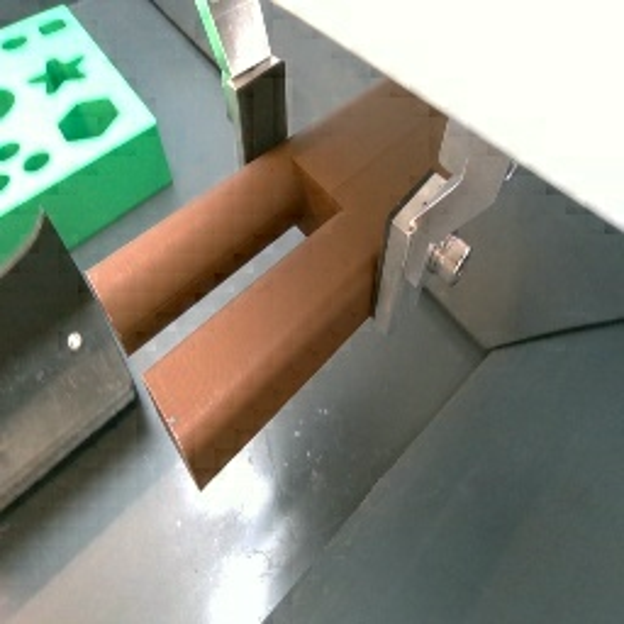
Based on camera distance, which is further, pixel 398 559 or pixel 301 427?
pixel 301 427

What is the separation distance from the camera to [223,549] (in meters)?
0.22

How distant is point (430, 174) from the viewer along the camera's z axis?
11.8 cm

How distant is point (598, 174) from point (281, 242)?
0.910 ft

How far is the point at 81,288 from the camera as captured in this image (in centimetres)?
28.6

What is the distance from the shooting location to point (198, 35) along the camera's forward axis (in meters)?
0.47

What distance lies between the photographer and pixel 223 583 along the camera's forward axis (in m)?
0.22

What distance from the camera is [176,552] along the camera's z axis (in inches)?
8.79

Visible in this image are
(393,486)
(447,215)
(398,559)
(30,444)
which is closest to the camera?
(447,215)

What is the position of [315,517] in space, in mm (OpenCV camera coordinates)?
(7, 94, 230)

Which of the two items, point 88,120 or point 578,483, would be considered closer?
point 578,483

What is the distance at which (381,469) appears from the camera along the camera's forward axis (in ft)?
0.80

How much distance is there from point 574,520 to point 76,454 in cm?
27.9

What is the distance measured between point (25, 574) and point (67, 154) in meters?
0.23

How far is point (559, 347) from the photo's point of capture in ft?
0.77

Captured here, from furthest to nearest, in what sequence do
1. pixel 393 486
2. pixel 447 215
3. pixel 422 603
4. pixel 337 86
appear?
pixel 337 86
pixel 393 486
pixel 422 603
pixel 447 215

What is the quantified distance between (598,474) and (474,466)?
53 millimetres

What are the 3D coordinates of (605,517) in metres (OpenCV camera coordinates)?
(0.121, 0.062, 0.151)

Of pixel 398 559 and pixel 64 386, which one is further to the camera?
pixel 64 386

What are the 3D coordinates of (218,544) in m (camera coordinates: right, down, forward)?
(-0.051, 0.104, 0.225)

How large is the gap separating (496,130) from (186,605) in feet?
0.75

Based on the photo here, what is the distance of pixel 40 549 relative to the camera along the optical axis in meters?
0.23

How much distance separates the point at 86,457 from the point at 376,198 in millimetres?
227
